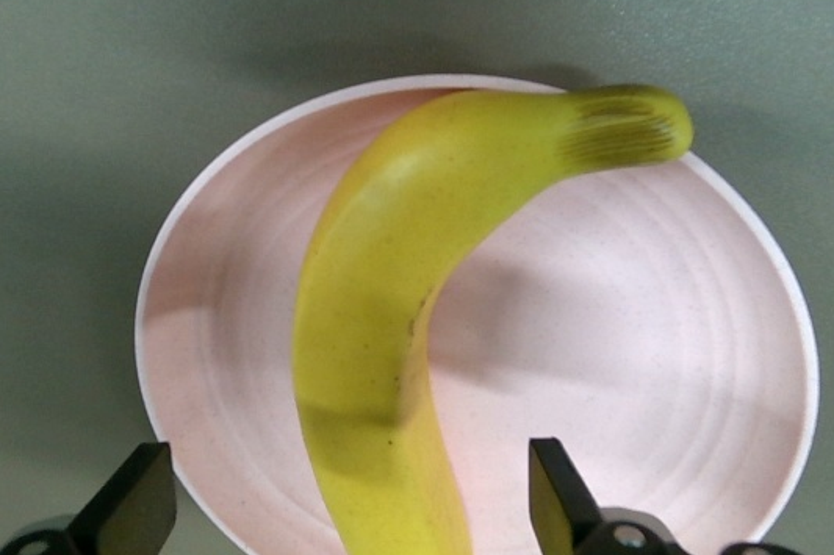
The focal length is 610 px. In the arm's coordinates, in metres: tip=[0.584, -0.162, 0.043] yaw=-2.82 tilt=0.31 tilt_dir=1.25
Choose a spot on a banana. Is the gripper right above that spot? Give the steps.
Banana: pixel (404, 371)
Where the gripper would land: (352, 450)
Error right in the image ≈ 0.014 m
Error up in the image ≈ 0.023 m
Image right, in the arm's axes = (cos(yaw), sin(yaw)) = (cos(-2.82), sin(-2.82)) = (-0.949, -0.316)
Image up, in the arm's axes = (-sin(yaw), cos(yaw)) = (0.316, -0.949)
Move = error right * image right + error up * image up = 0.014 * (-0.949, -0.316) + 0.023 * (0.316, -0.949) = (-0.006, -0.026) m
Goal = tip + move = (0.584, -0.162) + (-0.006, -0.026) = (0.578, -0.188) m
Length of the move = sqrt((-0.006)^2 + (-0.026)^2) = 0.027 m
Lined up (within 0.02 m)? 0.027 >= 0.02, so no
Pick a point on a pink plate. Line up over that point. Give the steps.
Pink plate: pixel (670, 340)
Where the gripper would land: (352, 450)
Error right in the image ≈ 0.087 m
Error up in the image ≈ 0.022 m
Image right, in the arm's axes = (cos(yaw), sin(yaw)) = (cos(-2.82), sin(-2.82)) = (-0.949, -0.316)
Image up, in the arm's axes = (-sin(yaw), cos(yaw)) = (0.316, -0.949)
Move = error right * image right + error up * image up = 0.087 * (-0.949, -0.316) + 0.022 * (0.316, -0.949) = (-0.076, -0.048) m
Goal = tip + move = (0.584, -0.162) + (-0.076, -0.048) = (0.508, -0.210) m
Length of the move = sqrt((-0.076)^2 + (-0.048)^2) = 0.090 m
Lined up before moving (within 0.02 m)? 0.090 >= 0.02, so no
